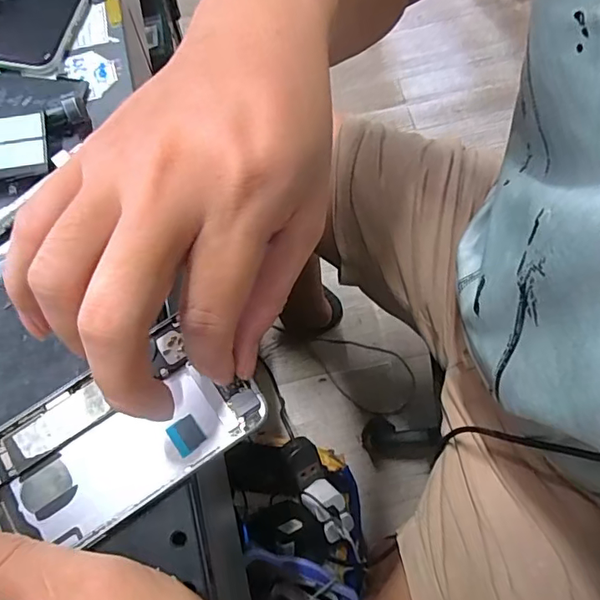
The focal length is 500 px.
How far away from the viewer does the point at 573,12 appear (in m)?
0.26

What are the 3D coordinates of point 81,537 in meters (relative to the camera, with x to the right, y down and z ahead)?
(-0.092, 0.100, 0.197)

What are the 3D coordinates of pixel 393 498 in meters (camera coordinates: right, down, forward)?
(0.165, 0.362, 0.889)

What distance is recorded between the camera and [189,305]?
168mm

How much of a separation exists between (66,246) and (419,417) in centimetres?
88.3

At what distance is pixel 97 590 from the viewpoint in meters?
0.15

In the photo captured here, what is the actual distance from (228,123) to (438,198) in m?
0.39

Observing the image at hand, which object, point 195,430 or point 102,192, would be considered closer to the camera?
point 102,192

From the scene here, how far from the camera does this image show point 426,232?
1.697 feet

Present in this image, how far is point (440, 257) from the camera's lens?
1.700 feet

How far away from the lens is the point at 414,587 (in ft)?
1.37

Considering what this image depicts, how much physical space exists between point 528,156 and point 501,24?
1.08 m

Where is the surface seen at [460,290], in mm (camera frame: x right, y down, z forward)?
(133, -6, 430)

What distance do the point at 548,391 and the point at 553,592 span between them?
6.84 inches

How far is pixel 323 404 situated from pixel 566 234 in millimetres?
711

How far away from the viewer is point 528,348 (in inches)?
13.58

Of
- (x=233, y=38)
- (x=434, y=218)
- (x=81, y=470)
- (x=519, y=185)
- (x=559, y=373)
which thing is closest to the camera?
(x=233, y=38)

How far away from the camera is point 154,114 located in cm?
16.7

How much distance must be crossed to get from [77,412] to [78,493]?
0.115 feet

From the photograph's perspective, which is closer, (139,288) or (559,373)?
(139,288)

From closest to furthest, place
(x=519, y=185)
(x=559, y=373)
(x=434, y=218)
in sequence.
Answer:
1. (x=559, y=373)
2. (x=519, y=185)
3. (x=434, y=218)

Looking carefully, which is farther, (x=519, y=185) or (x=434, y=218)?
(x=434, y=218)

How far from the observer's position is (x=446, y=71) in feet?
4.02
